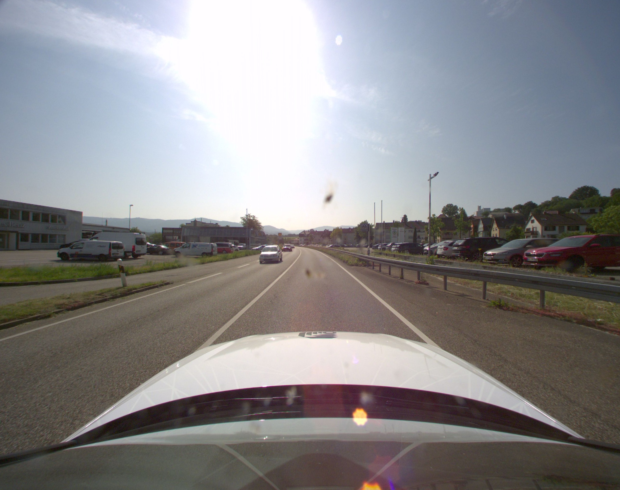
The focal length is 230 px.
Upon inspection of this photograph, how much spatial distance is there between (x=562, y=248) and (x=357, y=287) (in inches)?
338

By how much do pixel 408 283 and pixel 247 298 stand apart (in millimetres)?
6158

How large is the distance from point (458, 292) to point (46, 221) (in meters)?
58.3

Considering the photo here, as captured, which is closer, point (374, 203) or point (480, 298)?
point (480, 298)

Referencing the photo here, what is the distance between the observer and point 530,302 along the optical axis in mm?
6185

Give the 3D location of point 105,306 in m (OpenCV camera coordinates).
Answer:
(-5.63, 1.66, 6.24)

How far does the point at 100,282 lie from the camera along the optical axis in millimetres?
10618

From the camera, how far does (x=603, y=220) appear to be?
4778 cm

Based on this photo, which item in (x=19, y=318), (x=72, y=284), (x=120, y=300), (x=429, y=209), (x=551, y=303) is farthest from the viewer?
(x=429, y=209)

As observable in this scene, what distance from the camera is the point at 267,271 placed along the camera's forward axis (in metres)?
13.9

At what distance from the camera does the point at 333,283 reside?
30.1 feet

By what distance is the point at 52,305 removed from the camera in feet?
18.2

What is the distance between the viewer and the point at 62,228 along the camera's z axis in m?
38.0

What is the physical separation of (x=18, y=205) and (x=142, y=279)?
39121 millimetres

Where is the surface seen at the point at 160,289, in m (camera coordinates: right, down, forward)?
(-5.73, 1.67, 8.62)

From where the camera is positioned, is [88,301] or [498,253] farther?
[498,253]

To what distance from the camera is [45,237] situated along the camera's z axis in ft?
122

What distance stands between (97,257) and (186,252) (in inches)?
347

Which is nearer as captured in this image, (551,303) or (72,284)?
(551,303)

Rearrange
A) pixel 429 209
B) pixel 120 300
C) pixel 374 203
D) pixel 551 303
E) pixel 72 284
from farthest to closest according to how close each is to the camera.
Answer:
pixel 374 203, pixel 429 209, pixel 72 284, pixel 120 300, pixel 551 303

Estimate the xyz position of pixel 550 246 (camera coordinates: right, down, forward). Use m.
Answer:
(10.28, 0.10, 10.12)

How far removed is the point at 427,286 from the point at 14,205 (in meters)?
51.0

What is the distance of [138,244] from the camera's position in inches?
975
